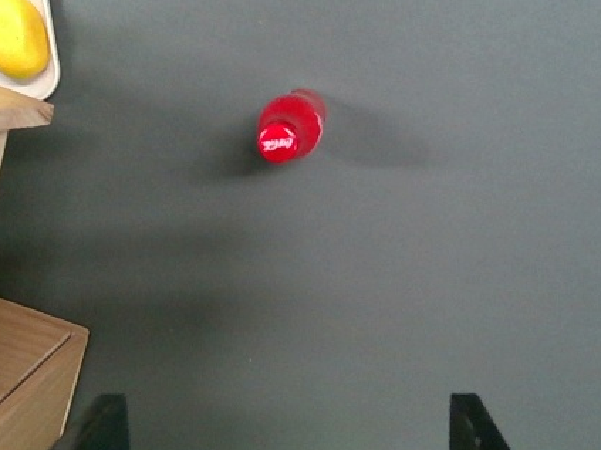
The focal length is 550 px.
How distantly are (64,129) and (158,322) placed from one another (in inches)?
9.31

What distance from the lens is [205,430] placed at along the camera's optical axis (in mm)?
680

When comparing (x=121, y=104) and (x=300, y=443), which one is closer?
(x=121, y=104)

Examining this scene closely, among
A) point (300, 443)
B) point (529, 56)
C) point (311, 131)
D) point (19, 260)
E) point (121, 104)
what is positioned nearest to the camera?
point (311, 131)

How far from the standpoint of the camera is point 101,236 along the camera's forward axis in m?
0.610

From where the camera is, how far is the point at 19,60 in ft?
1.687

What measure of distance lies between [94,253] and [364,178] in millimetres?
310

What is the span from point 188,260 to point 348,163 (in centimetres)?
20.7

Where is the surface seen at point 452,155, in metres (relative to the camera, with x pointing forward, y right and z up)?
(0.558, 0.156, 0.072)

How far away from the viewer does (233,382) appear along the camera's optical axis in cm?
65.6

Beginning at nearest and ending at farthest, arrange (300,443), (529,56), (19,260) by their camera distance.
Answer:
(529,56) → (19,260) → (300,443)

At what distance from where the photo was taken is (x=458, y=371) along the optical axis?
63.2cm

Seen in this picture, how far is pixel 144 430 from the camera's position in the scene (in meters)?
0.686

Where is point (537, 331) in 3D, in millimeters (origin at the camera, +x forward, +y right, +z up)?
(611, 269, -121)

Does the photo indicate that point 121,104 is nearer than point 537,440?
Yes

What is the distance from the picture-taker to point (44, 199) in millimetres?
600

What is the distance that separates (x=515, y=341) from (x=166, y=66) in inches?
19.00

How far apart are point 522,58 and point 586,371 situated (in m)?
0.365

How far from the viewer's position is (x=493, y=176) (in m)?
0.562

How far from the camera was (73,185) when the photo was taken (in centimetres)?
59.4

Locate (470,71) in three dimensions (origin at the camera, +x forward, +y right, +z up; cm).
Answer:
(53.2, 16.8, 15.2)

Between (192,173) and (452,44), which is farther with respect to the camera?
(192,173)

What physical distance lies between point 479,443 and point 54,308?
24.53 inches
